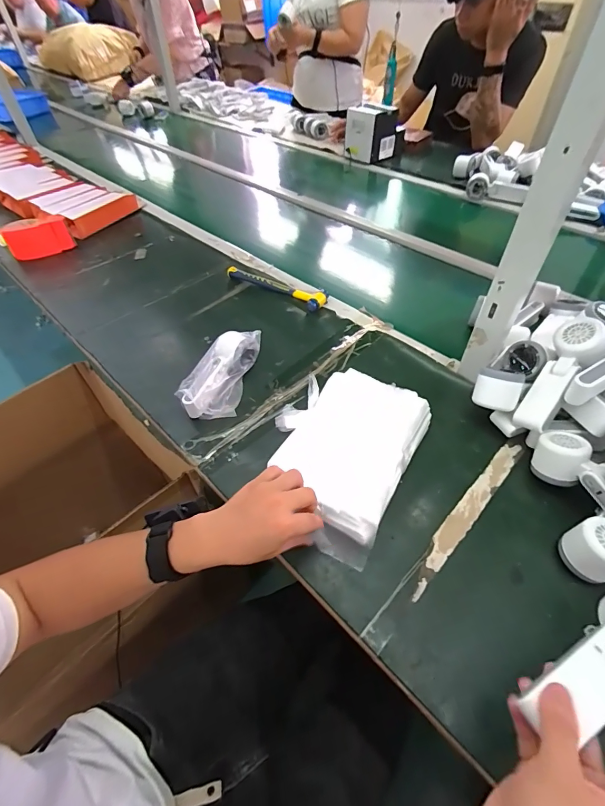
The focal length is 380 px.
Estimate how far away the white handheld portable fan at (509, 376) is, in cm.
54.2
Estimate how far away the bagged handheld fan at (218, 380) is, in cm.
62.6
